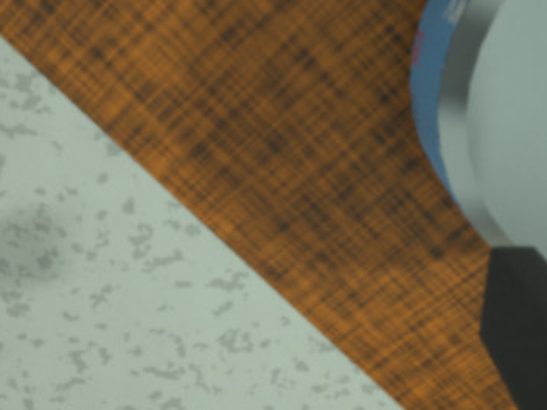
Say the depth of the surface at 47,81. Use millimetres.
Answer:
146 millimetres
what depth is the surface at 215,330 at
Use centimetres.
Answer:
17.5 centimetres
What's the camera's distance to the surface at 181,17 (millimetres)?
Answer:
140 millimetres
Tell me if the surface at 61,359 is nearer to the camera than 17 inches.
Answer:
yes
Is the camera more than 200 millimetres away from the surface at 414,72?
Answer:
no
